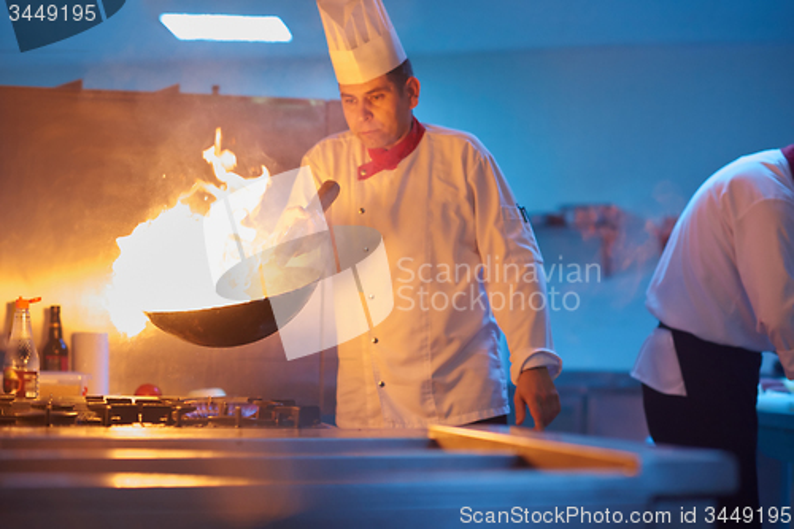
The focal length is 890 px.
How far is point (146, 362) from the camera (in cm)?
265.1
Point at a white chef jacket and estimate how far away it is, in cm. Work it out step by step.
Position in the image: (437, 285)
Edge pixels: (427, 126), (453, 421)
Span in the image = sqrt((453 - 427)^2 + (421 - 126)^2) = 296 px
Actual span ≈ 71.4 cm
Distance from the camera = focal length * actual span / span in the image = 890 * 71.4 / 296 = 214.7 cm
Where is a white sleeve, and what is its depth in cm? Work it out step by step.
Position in the image: (512, 269)
Edge pixels: (481, 153), (553, 377)
Span in the image = sqrt((553 - 481)^2 + (377 - 153)^2) = 235 px
Actual span ≈ 55.4 cm
Distance from the camera = focal length * actual span / span in the image = 890 * 55.4 / 235 = 209.8 cm
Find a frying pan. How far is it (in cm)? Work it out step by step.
Position in the image: (248, 312)
Edge pixels: (189, 342), (339, 193)
Span in the image = sqrt((339 - 189)^2 + (342 - 193)^2) = 211 px
Actual span ≈ 45.6 cm
Distance from the camera = focal length * actual span / span in the image = 890 * 45.6 / 211 = 192.3 cm
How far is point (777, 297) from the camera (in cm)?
207.7
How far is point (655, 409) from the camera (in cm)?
230.2
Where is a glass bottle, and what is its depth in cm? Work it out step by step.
Position in the image: (54, 345)
Edge pixels: (54, 305), (54, 370)
Span in the image = 370 - 305 = 65 px
Actual span ≈ 19.1 cm
Distance from the camera = focal length * actual span / span in the image = 890 * 19.1 / 65 = 261.5 cm
